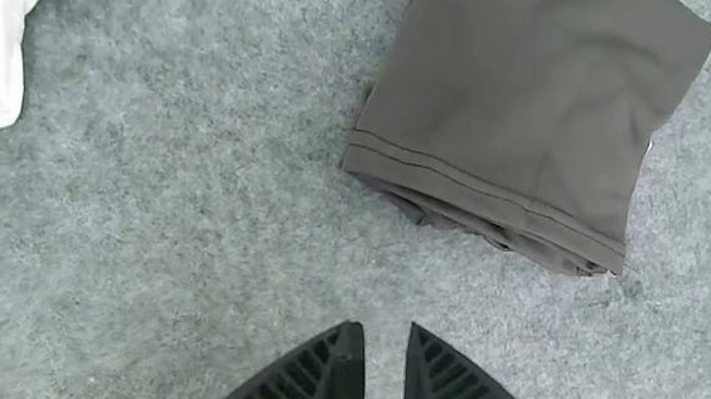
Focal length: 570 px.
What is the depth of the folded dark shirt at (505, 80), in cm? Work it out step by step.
Actual size ~ 14.3 cm
Edges: (396, 35), (650, 139)
Apparent size = sqrt((650 - 396)**2 + (139 - 35)**2) = 274 px
Depth = focal length * actual size / apparent size = 570 * 14.3 / 274 = 29.7 cm
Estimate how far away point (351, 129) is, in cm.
27.3
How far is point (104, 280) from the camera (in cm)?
24.7
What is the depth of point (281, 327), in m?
0.268
